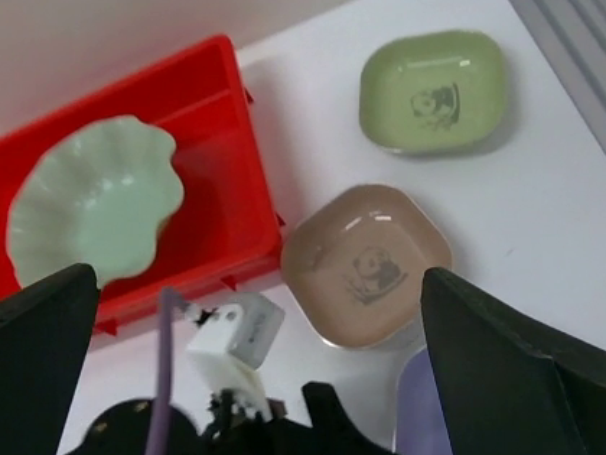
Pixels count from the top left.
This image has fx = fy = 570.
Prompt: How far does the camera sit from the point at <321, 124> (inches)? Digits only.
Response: 25.3

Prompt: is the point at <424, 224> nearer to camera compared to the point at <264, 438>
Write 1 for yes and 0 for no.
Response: 0

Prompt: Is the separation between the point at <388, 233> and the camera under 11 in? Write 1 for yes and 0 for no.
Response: 0

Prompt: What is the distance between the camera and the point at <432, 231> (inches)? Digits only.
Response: 20.7

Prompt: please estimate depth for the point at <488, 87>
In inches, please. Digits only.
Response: 22.8

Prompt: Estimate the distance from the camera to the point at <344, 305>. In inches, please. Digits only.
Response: 21.5

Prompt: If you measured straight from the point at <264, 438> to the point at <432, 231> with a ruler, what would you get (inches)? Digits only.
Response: 10.4

